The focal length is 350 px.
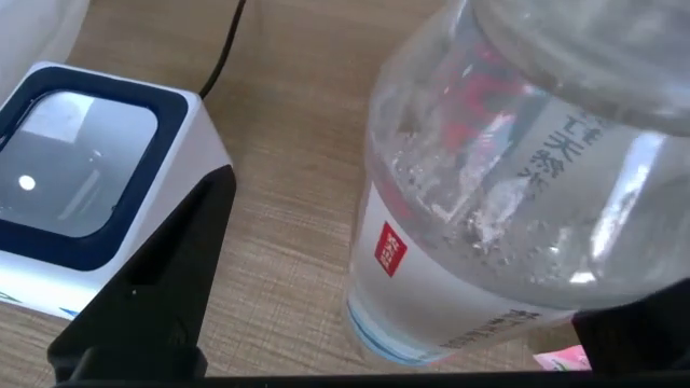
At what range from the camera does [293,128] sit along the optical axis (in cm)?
23.4

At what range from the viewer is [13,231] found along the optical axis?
130mm

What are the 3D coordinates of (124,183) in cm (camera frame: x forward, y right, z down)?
(14.1, -8.9, -0.4)

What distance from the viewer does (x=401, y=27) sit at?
29.4cm

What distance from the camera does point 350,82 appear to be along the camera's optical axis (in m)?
0.258

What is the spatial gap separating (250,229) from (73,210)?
0.082 metres

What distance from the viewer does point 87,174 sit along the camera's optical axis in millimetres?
143

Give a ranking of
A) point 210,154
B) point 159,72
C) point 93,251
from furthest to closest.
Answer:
point 159,72 > point 210,154 > point 93,251

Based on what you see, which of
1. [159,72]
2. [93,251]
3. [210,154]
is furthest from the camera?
[159,72]

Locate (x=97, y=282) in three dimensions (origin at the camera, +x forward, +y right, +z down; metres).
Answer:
(0.122, -0.087, 0.032)

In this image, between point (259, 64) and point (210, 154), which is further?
point (259, 64)

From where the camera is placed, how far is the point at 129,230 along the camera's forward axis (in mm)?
131

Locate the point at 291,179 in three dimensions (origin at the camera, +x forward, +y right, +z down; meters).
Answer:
(0.213, -0.031, -0.008)

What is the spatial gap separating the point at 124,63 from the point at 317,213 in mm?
195

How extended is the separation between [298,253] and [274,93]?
4.84 inches

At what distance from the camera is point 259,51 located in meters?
0.271

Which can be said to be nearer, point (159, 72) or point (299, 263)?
point (299, 263)

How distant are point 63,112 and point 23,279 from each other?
0.075 m

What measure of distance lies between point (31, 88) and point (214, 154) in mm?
85

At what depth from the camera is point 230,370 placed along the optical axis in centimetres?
16.1

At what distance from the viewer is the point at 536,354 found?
169 mm

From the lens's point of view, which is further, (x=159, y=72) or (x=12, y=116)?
(x=159, y=72)
